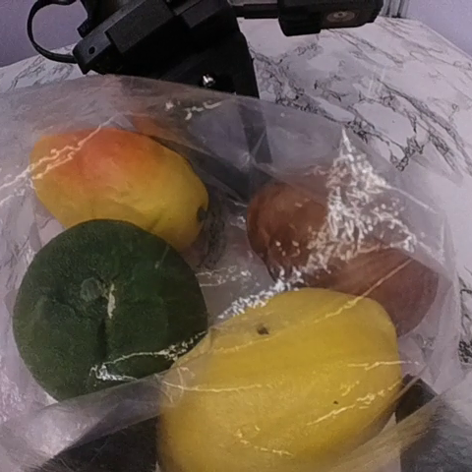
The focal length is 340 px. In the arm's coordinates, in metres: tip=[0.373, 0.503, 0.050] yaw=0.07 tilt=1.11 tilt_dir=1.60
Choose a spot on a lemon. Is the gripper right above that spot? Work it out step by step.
Lemon: pixel (288, 383)
Spot straight below the gripper: (274, 404)
Offset right in the image ~ 0.002 m
Offset up in the image ~ 0.003 m
Image right, in the arm's axes = (cos(yaw), sin(yaw)) = (cos(0.07), sin(0.07)) = (0.998, 0.070)
Image up, in the arm's axes = (-sin(yaw), cos(yaw)) = (-0.070, 0.998)
Move = offset right * image right + offset up * image up = 0.002 * (0.998, 0.070) + 0.003 * (-0.070, 0.998) = (0.002, 0.003) m
Target = tip + move = (0.373, 0.503) + (0.002, 0.003) = (0.375, 0.506) m
Distance to move = sqrt(0.002**2 + 0.003**2) = 0.004 m
Lined up (within 0.02 m)? 0.004 < 0.02, so yes
